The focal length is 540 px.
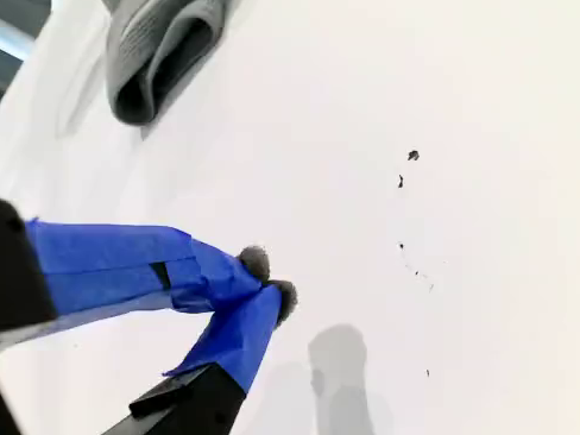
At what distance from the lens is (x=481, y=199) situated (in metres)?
0.129

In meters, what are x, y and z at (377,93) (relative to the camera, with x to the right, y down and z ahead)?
(0.027, -0.038, 0.167)

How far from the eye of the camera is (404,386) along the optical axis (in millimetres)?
129

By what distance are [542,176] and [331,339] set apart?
7.1 centimetres

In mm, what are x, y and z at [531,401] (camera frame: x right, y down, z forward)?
(49, 37, 107)

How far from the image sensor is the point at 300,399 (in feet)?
0.502

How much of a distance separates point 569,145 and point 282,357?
0.325ft

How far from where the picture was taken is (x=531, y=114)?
125 mm

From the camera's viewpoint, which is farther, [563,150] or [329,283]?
[329,283]

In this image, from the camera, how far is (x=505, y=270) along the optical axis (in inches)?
4.69

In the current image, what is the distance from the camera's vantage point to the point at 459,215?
0.132 m

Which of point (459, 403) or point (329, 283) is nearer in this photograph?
point (459, 403)

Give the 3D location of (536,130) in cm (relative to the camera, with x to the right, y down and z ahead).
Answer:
(5.7, -2.0, 12.3)

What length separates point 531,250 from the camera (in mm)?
116

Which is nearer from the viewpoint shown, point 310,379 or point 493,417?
point 493,417

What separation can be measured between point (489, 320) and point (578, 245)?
0.025 m

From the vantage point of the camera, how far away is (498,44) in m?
0.139

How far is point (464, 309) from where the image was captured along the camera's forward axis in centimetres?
12.4

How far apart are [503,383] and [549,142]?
0.055m

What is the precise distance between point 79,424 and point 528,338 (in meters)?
0.204
